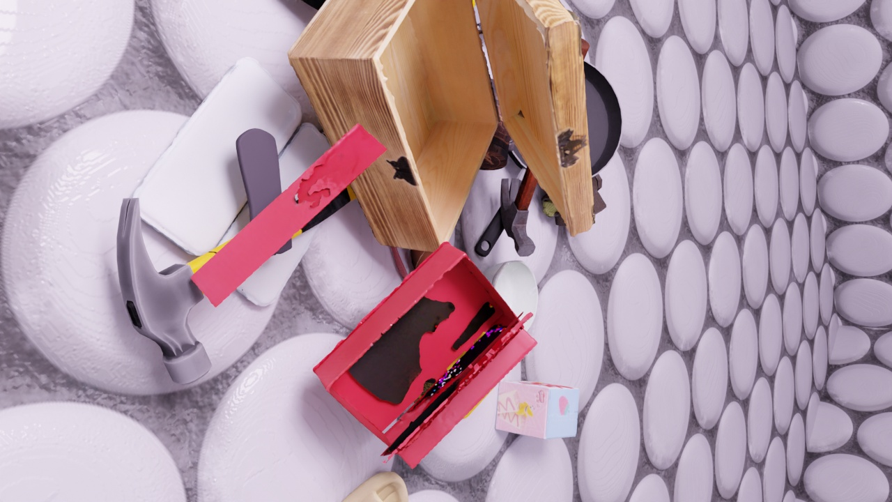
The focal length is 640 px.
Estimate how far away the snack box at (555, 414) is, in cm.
100.6
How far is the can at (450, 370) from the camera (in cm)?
84.7
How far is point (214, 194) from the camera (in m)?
0.649
